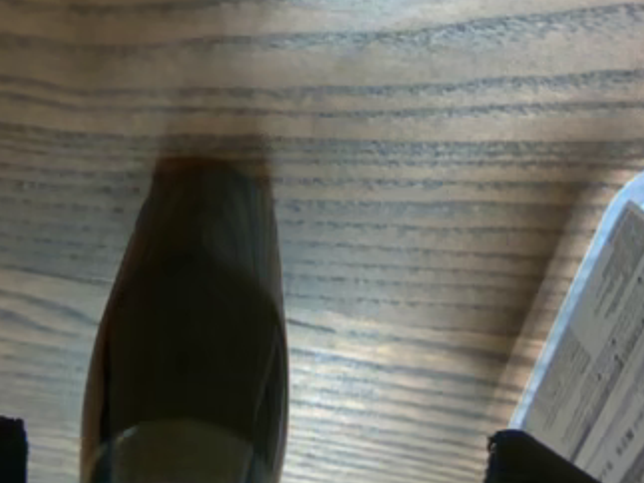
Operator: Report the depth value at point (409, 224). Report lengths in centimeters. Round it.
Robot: It's about 17 cm away.
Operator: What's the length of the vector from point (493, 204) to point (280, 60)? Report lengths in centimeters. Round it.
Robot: About 6 cm.
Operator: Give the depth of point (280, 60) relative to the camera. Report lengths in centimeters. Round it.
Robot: Its depth is about 15 cm.
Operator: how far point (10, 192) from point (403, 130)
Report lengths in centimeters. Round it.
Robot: Around 10 cm.
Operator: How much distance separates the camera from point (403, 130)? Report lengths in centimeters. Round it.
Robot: The depth is 16 cm.
